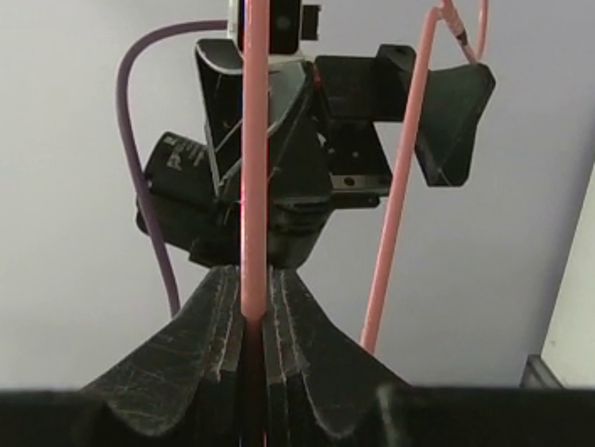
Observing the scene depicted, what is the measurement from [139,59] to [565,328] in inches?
23.24

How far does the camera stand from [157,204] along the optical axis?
432 millimetres

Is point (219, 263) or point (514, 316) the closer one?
point (219, 263)

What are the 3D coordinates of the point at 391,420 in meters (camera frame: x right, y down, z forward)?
(0.005, 0.011, 0.037)

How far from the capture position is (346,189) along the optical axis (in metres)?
0.35

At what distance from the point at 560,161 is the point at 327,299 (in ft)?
1.05

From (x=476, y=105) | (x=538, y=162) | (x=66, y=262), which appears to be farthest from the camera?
(x=66, y=262)

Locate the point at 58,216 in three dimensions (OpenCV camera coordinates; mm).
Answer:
(-314, -9, 853)

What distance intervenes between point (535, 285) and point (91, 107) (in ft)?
1.94

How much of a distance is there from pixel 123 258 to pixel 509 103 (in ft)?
1.68

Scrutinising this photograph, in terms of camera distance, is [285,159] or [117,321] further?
[117,321]

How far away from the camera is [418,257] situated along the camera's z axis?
82.3cm

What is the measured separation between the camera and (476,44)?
78.3cm

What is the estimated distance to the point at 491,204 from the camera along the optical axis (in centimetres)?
80.6

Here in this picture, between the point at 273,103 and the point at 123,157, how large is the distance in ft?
1.92

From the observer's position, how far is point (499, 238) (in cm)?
81.0

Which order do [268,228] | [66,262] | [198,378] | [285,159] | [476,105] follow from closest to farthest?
[198,378], [476,105], [285,159], [268,228], [66,262]

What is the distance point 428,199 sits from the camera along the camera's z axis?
0.81 m

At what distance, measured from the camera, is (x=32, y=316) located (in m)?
0.87

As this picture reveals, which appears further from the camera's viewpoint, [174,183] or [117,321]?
[117,321]

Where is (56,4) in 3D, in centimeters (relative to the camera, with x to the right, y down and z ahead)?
(-30.8, -28.0, 81.6)

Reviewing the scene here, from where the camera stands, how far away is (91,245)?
33.59 inches

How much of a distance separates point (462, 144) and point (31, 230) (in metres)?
0.69
